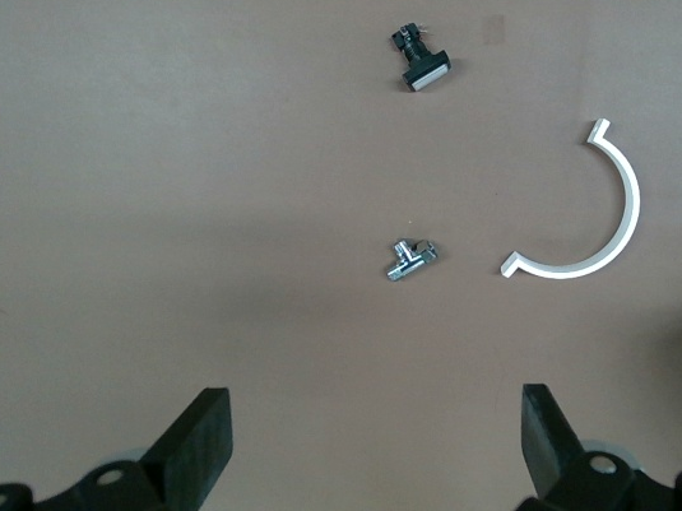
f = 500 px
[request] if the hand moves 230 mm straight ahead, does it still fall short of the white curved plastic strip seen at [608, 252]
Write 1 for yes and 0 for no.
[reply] 1
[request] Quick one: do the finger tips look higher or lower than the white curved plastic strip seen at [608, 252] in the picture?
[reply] lower
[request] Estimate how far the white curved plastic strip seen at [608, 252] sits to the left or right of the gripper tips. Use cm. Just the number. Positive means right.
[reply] 22.0
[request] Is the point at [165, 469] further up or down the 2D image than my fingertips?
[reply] down
